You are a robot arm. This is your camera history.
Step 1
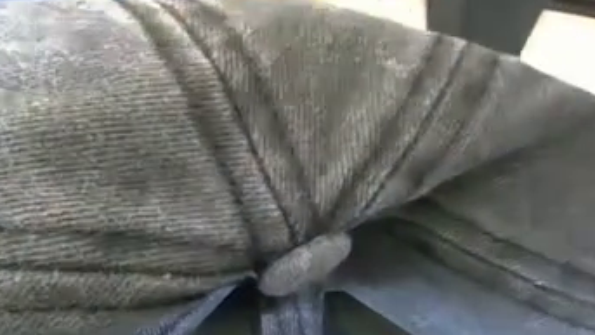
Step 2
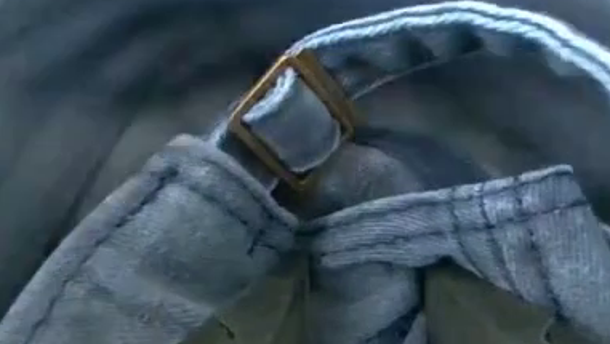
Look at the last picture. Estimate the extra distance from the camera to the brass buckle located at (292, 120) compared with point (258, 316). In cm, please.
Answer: Around 2.9 cm
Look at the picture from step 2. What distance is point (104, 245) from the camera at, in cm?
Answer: Around 9.9 cm
